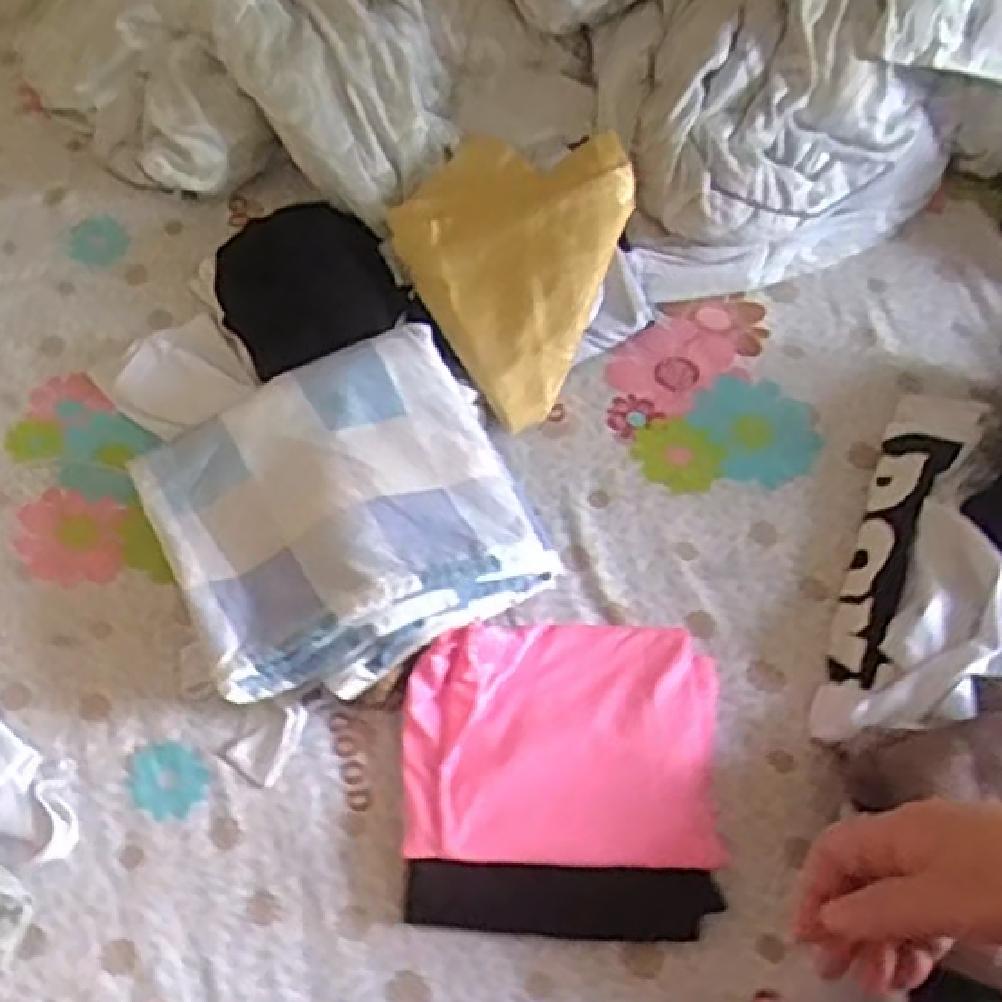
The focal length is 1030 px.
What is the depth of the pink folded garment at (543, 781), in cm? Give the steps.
Edges: (402, 781), (710, 781)
Real span ≈ 25.1 cm
Span in pixels = 710 − 402 = 308 px
Distance from the camera = focal length × real span / span in pixels = 1030 × 25.1 / 308 = 83.9 cm
